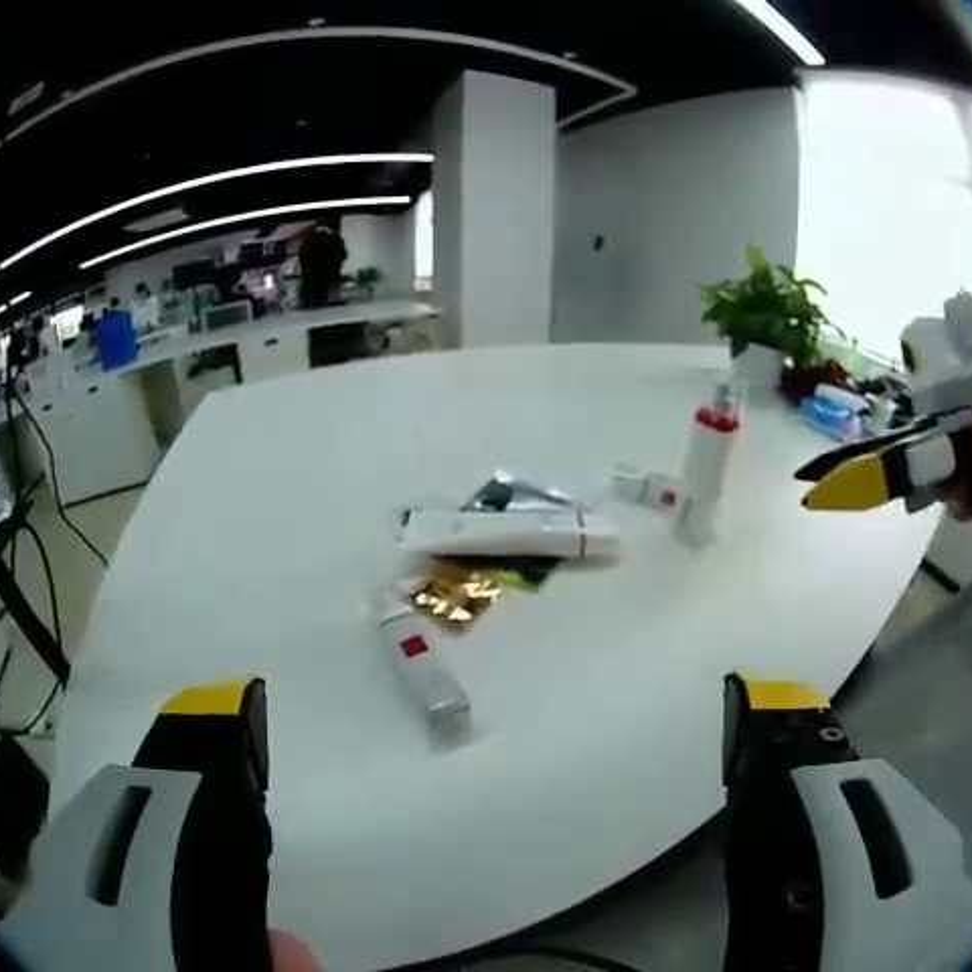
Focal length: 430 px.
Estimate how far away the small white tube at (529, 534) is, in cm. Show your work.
Physical span ≈ 19.1 cm
Endpoints: (401, 534), (616, 534)
Apparent span = 616 − 401 = 215 px
Distance from the camera = focal length × physical span ÷ apparent span = 430 × 19.1 ÷ 215 = 38.2 cm
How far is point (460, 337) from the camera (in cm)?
276.3
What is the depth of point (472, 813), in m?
0.18
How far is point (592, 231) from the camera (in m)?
2.82
